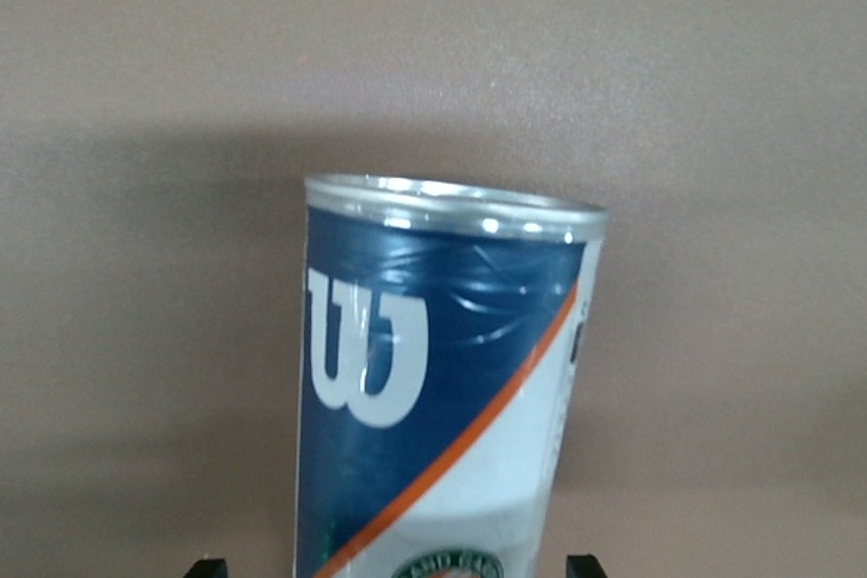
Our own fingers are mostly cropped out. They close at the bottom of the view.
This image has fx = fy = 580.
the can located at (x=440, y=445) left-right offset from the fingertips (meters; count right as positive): +0.01
